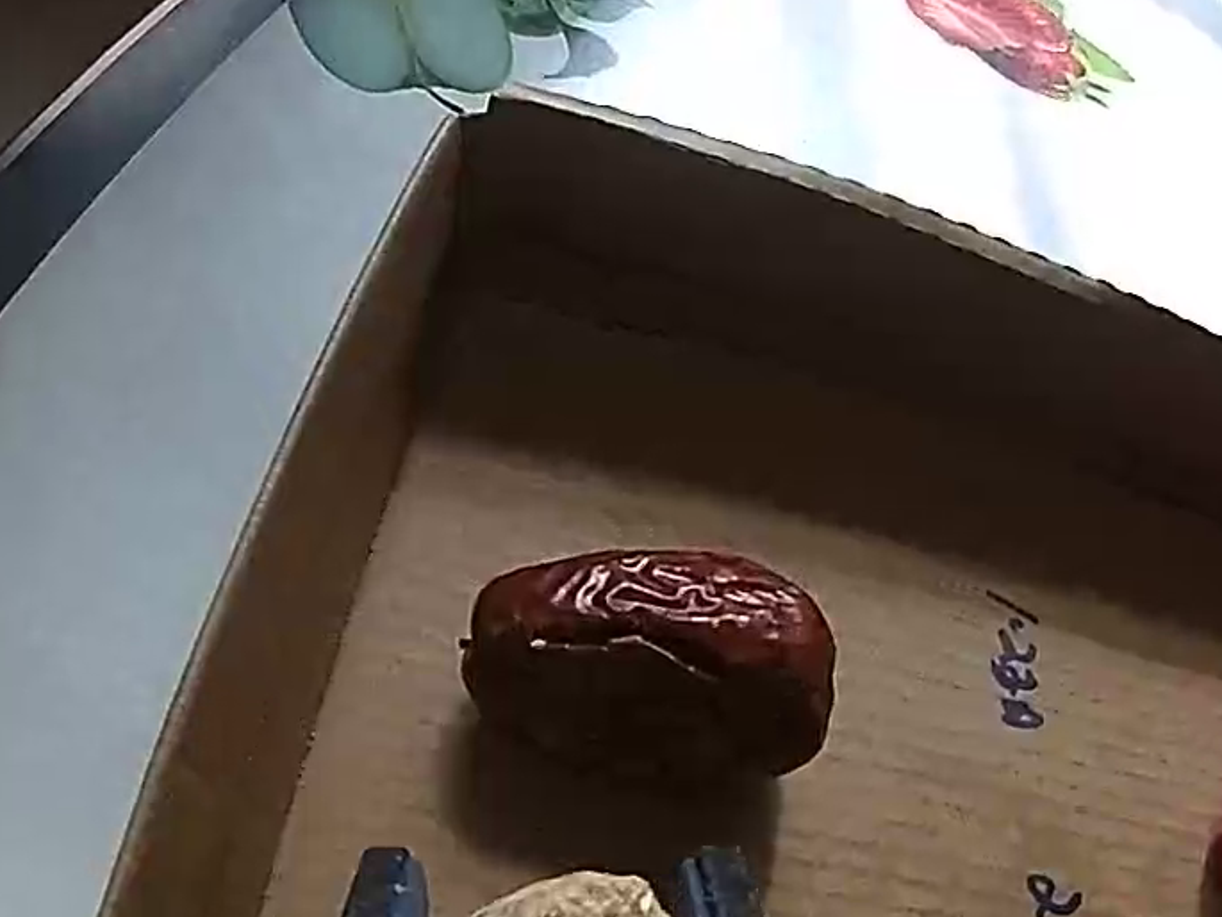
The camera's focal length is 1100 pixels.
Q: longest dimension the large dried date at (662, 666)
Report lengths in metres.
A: 0.044 metres
